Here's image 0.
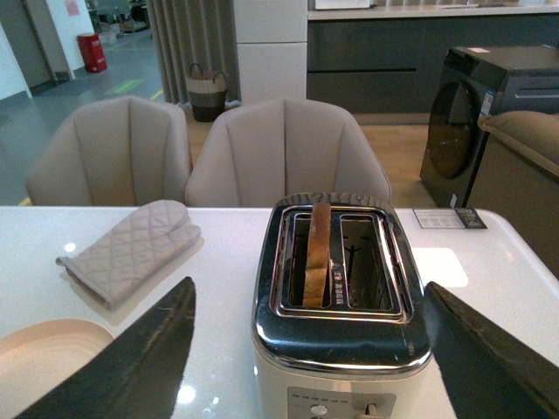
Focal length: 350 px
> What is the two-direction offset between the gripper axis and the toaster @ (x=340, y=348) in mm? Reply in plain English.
Shift 38 mm to the right and 152 mm down.
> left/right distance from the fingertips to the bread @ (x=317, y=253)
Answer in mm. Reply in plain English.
Roughly 25 mm to the right for the bread @ (x=317, y=253).
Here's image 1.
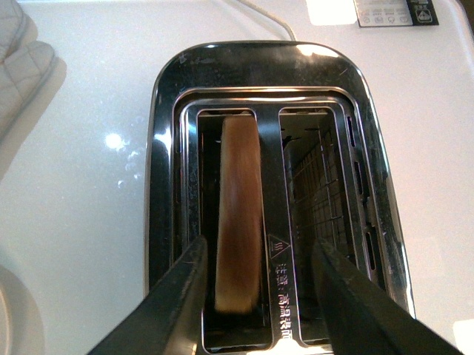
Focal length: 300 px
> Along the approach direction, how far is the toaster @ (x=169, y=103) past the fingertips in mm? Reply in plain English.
Still 113 mm.
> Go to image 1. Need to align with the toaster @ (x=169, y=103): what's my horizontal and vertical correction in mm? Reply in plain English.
About 52 mm to the left and 18 mm up.
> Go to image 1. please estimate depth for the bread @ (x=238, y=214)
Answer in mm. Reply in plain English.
About 156 mm from the camera.
